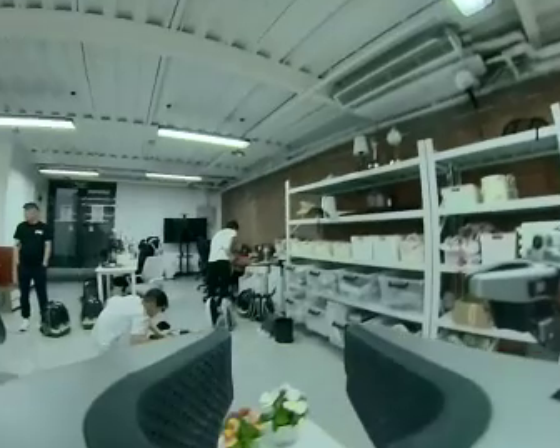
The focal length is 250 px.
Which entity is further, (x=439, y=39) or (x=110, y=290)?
(x=110, y=290)

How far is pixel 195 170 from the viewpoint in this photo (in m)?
5.323

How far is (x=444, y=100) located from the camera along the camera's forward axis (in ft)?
6.688

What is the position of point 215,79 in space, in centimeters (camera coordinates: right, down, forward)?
(-67.6, -150.0, 234.6)

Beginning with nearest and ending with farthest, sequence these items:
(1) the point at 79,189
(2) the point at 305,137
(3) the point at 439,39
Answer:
(3) the point at 439,39, (2) the point at 305,137, (1) the point at 79,189

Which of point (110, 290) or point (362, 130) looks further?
point (110, 290)

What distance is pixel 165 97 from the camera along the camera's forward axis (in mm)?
2635

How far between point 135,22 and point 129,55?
481 mm

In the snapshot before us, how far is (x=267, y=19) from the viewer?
5.112 ft

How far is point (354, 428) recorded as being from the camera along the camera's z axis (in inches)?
53.75

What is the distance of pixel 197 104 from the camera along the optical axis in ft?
9.375

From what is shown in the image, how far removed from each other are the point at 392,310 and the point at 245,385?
1394 mm

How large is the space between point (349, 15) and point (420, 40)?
23.92 inches

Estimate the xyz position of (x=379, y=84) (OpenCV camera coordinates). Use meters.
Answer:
(0.894, -1.266, 1.991)

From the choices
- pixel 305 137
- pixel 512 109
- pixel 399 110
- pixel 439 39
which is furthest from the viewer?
pixel 305 137

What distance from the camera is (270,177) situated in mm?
4956

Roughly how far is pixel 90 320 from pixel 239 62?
11.181 ft

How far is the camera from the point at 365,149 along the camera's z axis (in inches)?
91.92

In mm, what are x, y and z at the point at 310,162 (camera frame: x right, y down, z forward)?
(495, -997, 3957)

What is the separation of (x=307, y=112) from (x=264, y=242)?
279.0 centimetres

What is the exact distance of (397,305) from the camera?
6.489 feet

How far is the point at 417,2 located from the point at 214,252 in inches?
148.82

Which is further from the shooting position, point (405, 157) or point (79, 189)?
point (79, 189)
